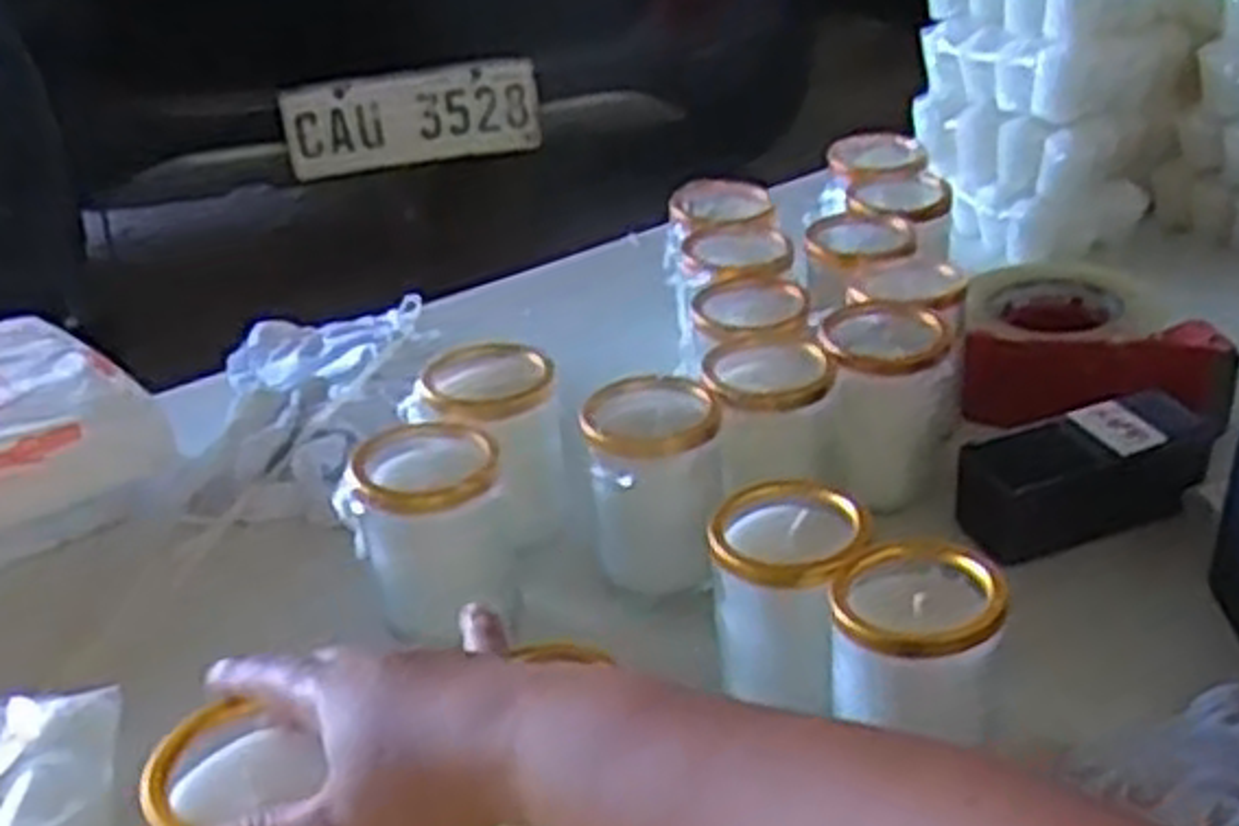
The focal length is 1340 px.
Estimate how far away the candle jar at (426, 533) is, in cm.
63.8
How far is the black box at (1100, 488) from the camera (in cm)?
70.7
